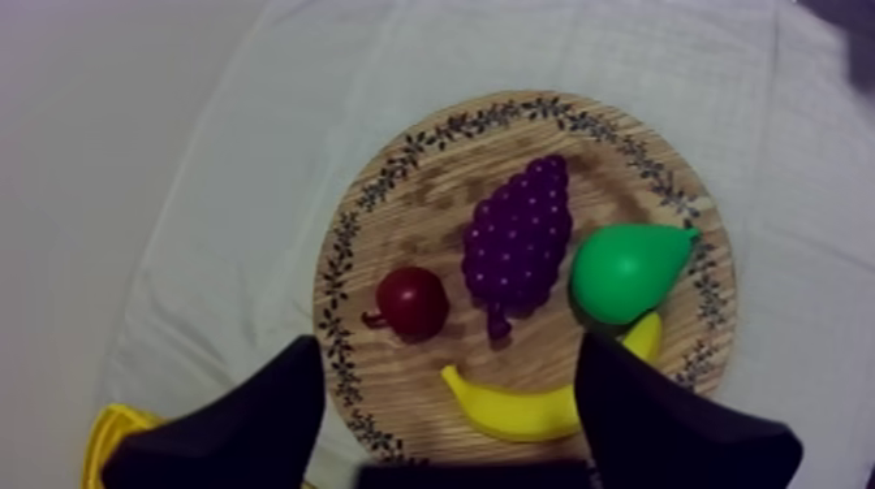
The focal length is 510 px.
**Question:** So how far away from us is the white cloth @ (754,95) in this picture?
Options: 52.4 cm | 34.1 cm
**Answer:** 34.1 cm

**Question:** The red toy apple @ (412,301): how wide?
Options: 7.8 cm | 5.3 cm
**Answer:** 5.3 cm

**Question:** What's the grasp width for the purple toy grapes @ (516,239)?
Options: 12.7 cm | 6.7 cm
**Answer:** 6.7 cm

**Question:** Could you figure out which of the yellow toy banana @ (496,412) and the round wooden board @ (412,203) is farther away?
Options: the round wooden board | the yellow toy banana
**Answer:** the round wooden board

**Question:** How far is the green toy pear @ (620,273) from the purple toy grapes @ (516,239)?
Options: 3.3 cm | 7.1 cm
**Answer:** 7.1 cm

